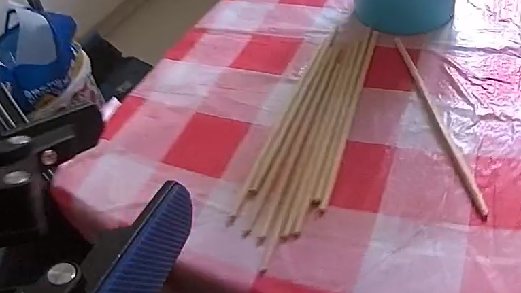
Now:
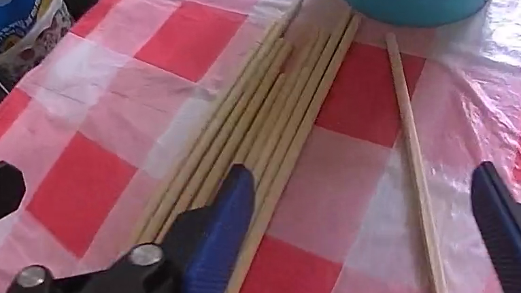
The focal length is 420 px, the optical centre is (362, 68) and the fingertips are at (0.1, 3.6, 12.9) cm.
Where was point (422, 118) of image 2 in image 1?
[425, 77]
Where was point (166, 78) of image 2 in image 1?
[257, 75]
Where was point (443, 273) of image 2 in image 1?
[454, 143]
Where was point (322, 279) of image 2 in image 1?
[386, 155]
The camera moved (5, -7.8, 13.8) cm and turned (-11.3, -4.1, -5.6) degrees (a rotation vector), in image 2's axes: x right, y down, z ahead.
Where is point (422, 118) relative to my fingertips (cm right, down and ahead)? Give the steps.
Same point in image 1: (425, 77)
Lens distortion: small
Corrected for the turn = (425, 77) rotated by (11.3, 4.1, 5.6) degrees = (460, 1)
Parallax in y = 1 - 118 = -117 px
Pixels from centre = 1 - 68 = -67 px
Depth = (focal length × move down - pixels from centre × move ahead) / parallax = (420 × (-7.8) - (-67) × 13.8) / (-117) = (-3276 - (-924.6)) / (-117) = -2351.4 / (-117) = 20.1 cm
Right of the camera = (x - centre x) × depth / focal length = (422 - 362) × 20.1 / 420 = 2.9 cm
Down from the camera = (y - centre y) × depth / focal length = (118 - 68) × 20.1 / 420 = 2.4 cm
From the fingertips = (right, down, depth) - fingertips = (2.9, 2.4, 20.1) - (0.1, 3.6, 12.9) = (2.8, -1.2, 7.2) cm
Between the fingers? no
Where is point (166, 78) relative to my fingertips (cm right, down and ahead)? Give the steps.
Same point in image 1: (257, 75)
Lens distortion: too large to triangulate
Depth by eye ≈ 22.2 cm
Right of the camera ≈ -11.3 cm
Down from the camera ≈ 0.6 cm
From the fingertips = (right, down, depth) - fingertips = (-11.3, 0.6, 22.2) - (0.1, 3.6, 12.9) = (-11.4, -3.0, 9.3) cm
Between the fingers? no
